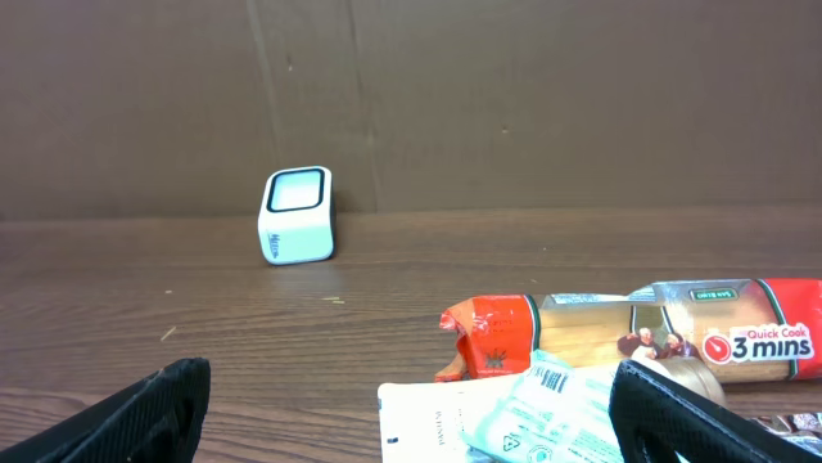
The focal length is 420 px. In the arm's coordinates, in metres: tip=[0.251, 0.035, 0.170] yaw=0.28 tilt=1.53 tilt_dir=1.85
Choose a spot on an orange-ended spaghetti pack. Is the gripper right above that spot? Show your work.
Orange-ended spaghetti pack: at (743, 323)
Where the gripper would land: below the image
Gap right in the image ~ 0.230 m
Gap up in the image ~ 0.168 m
Image right, in the arm's axes = (cos(yaw), sin(yaw)) = (cos(0.28), sin(0.28)) = (0.961, 0.276)
Image up, in the arm's axes = (-sin(yaw), cos(yaw)) = (-0.276, 0.961)
Move = gap right * image right + gap up * image up = 0.230 * (0.961, 0.276) + 0.168 * (-0.276, 0.961) = (0.175, 0.225) m
Target = tip + move = (0.251, 0.035) + (0.175, 0.225) = (0.426, 0.260) m
Distance to move = sqrt(0.175**2 + 0.225**2) = 0.285 m
Lined up (within 0.02 m)? 0.285 >= 0.02, so no
